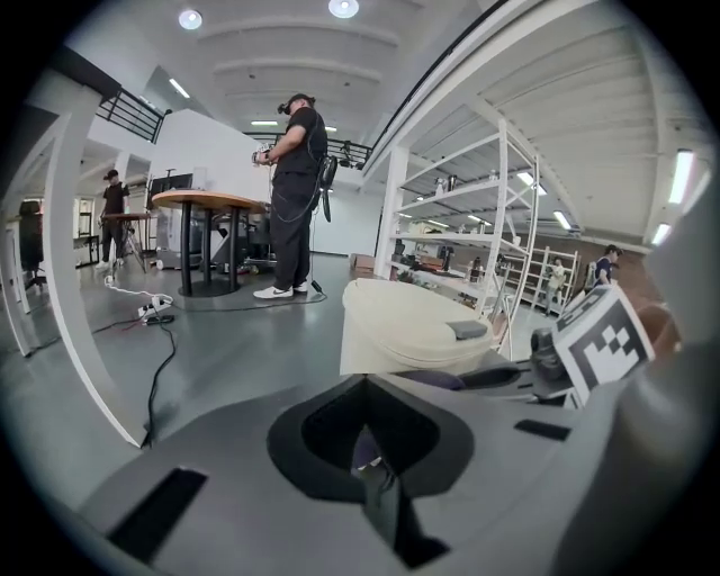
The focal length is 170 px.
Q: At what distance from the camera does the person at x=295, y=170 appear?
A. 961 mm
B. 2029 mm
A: A
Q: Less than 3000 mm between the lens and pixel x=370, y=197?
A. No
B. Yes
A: A
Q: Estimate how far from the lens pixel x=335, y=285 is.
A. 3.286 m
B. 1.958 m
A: B
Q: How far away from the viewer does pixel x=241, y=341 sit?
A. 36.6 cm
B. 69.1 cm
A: B
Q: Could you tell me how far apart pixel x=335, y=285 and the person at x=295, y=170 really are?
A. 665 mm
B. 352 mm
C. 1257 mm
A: C
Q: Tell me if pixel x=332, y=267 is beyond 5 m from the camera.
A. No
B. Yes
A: A
